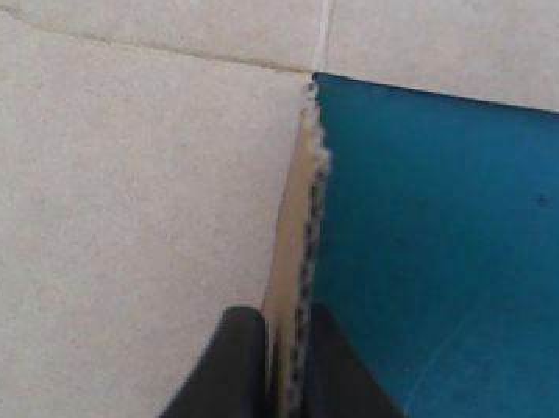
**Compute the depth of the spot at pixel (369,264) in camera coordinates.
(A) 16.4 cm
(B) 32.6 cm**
(A)

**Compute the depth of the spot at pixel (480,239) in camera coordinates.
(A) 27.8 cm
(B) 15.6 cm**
(B)

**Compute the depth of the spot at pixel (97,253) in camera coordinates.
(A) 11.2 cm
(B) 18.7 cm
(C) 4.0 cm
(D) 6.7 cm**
(B)

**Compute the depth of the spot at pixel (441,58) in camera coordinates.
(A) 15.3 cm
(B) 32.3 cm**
(A)

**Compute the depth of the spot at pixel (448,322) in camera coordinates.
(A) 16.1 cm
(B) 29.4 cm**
(A)

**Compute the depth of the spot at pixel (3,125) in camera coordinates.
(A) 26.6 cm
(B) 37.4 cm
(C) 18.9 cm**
(C)

